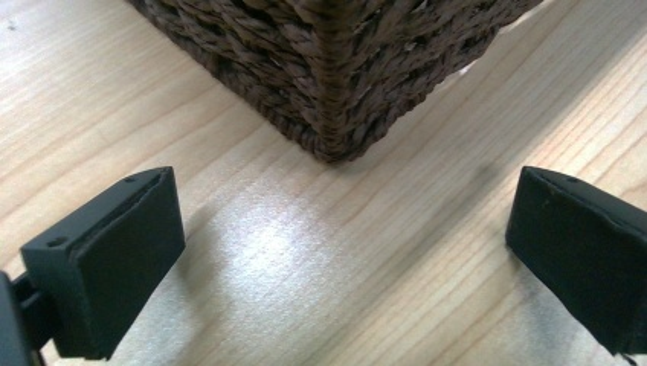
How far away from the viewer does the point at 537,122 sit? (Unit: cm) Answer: Roughly 11.2 centimeters
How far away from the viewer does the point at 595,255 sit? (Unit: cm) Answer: Roughly 6.3 centimeters
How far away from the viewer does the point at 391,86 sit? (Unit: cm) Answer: Roughly 9.4 centimeters
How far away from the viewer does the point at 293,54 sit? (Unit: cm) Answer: Roughly 7.5 centimeters
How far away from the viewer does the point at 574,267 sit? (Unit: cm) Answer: Roughly 6.8 centimeters
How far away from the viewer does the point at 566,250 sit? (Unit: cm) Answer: Roughly 6.9 centimeters
